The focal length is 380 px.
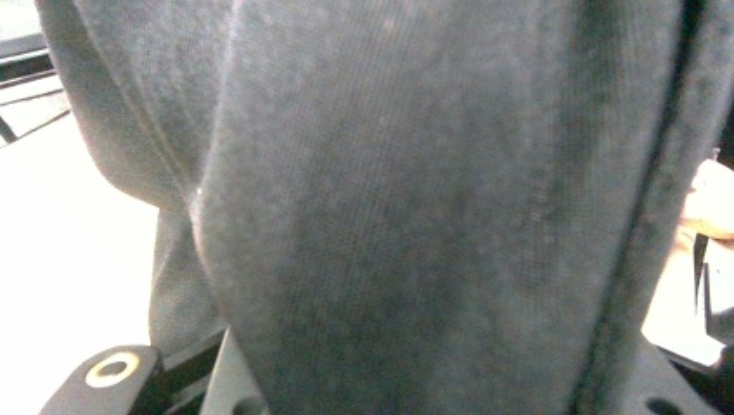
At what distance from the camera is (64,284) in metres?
0.27

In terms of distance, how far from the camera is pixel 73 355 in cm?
24.2

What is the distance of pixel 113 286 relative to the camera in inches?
10.76

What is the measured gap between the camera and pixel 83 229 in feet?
0.97

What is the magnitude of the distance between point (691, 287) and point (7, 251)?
0.59m

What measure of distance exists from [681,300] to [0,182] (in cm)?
61.3

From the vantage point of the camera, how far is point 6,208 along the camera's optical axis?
29.6 cm

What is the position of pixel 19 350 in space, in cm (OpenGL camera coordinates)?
(-22.2, -9.1, -23.9)

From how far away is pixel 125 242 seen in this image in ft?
0.97

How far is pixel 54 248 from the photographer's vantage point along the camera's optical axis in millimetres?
283

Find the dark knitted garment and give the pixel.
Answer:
[416, 208]

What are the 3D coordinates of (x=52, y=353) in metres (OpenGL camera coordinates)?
(-0.203, -0.094, -0.241)

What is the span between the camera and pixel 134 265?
0.937ft
